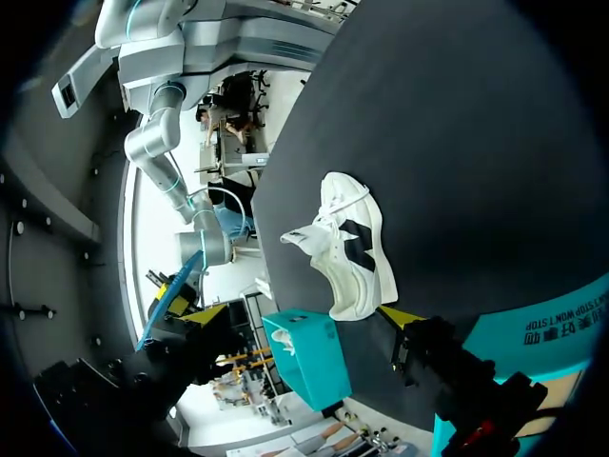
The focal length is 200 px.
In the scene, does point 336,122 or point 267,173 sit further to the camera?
point 267,173

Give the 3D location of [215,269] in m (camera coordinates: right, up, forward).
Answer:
(-1.412, -0.593, 3.018)

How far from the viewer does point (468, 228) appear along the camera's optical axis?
0.660 ft

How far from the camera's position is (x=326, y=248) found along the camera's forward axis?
1.066ft

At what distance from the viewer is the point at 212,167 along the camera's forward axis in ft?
10.629

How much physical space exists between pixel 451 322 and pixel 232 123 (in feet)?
13.042

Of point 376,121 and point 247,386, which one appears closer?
point 376,121

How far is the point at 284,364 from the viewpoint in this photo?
2.487 feet

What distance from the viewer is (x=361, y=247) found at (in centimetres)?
32.8

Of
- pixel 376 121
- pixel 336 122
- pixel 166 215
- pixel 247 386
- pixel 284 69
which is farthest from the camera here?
pixel 166 215

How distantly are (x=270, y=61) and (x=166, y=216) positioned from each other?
3222mm

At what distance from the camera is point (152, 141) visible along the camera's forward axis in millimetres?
415

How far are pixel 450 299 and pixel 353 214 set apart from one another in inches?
8.64

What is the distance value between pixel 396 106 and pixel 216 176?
362.3 cm

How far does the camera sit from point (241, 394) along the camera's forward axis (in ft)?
8.205

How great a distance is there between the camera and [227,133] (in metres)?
3.377

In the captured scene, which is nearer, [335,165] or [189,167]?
[335,165]

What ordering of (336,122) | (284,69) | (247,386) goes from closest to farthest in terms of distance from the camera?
(336,122)
(284,69)
(247,386)

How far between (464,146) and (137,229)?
3.931m

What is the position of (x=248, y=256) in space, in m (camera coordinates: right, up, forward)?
(-0.906, -0.392, 3.301)

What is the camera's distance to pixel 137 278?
95.82 inches

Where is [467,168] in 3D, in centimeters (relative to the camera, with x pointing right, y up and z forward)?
(21.7, 8.5, 18.8)

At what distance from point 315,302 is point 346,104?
0.576 meters
